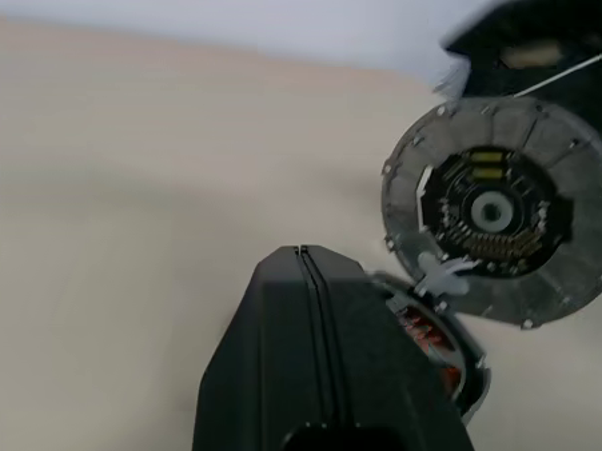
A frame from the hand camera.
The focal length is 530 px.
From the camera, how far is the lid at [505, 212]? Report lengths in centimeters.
Around 18.0 cm
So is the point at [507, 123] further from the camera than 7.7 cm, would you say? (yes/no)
Yes
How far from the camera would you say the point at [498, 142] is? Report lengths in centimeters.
Around 17.5 cm
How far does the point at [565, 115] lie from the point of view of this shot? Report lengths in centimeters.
Around 16.4 cm
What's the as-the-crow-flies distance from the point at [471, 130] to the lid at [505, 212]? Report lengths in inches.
Around 1.2 in
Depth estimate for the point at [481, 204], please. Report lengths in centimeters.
Around 18.4 cm
